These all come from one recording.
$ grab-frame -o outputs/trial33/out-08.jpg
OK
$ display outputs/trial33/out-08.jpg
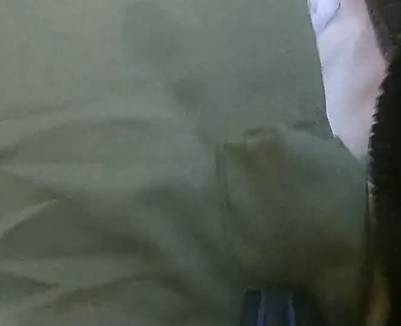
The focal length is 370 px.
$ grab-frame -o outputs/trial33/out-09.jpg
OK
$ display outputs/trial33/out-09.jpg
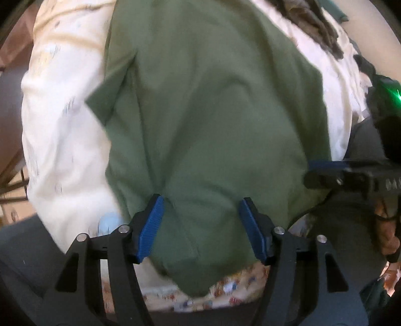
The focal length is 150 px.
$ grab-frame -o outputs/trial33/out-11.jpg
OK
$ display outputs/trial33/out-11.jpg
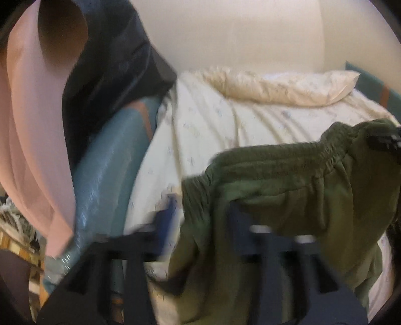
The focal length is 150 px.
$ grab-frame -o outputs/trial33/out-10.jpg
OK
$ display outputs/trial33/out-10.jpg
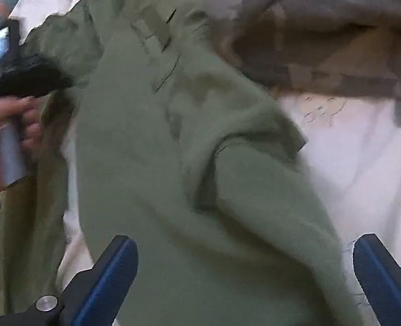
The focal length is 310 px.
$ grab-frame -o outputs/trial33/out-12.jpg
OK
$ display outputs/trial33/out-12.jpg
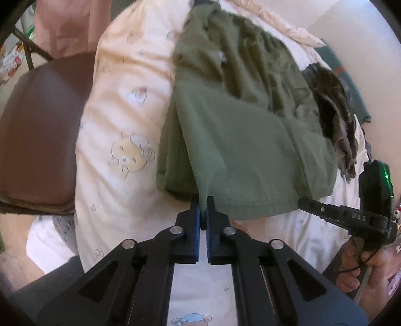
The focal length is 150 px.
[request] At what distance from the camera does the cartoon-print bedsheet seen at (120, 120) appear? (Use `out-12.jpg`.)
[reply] about 7.0 inches
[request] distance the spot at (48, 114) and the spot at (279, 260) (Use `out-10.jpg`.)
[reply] about 16.9 inches
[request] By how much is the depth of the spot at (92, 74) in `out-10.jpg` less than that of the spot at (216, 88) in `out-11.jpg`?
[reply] 9.2 inches
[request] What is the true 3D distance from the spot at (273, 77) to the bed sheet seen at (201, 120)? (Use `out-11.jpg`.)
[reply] about 18.6 inches
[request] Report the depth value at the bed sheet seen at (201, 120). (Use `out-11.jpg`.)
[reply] about 18.0 inches
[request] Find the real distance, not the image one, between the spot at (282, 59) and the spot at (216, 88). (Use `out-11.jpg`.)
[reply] about 33.6 inches
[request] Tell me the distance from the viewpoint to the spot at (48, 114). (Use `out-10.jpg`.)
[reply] about 18.3 inches
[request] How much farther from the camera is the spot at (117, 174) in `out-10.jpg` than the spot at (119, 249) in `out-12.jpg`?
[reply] 10.4 inches
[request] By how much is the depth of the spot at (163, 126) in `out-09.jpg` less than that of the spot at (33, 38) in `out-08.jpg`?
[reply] 1.8 inches
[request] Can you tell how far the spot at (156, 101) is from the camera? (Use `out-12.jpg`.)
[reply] about 8.0 inches
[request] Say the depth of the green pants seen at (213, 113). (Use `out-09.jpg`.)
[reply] about 5.5 inches
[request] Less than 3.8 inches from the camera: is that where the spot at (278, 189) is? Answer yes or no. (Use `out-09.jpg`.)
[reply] no
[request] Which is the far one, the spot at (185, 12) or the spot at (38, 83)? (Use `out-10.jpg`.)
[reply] the spot at (185, 12)
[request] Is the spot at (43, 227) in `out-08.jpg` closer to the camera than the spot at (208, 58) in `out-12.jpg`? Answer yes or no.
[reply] yes
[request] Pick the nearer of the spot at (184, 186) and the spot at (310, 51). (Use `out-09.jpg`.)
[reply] the spot at (184, 186)
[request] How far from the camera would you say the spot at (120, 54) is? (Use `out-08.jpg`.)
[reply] about 6.4 inches
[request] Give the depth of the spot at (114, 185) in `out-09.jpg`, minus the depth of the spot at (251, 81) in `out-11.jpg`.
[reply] -18.9 inches
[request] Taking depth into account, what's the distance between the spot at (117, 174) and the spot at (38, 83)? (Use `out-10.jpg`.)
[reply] about 6.3 inches
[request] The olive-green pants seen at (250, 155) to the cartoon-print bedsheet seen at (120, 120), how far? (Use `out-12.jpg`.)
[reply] about 6.6 inches
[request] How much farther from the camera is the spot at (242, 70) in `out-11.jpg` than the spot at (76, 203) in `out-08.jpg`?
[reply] 19.9 inches
